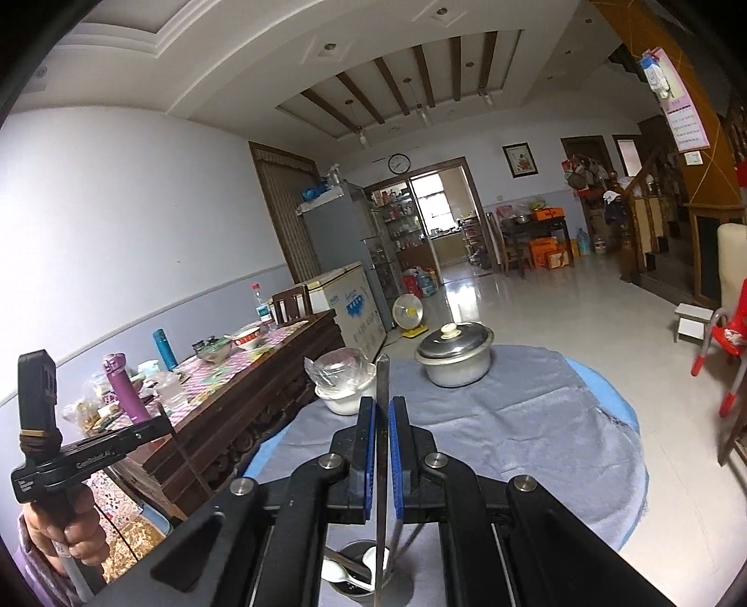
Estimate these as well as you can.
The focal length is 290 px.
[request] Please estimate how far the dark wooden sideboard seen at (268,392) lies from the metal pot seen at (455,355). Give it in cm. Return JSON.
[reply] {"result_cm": 53.7}
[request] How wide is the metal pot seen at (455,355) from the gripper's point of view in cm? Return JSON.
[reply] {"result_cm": 19.5}
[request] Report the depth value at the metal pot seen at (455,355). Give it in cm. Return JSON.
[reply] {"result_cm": 67.3}
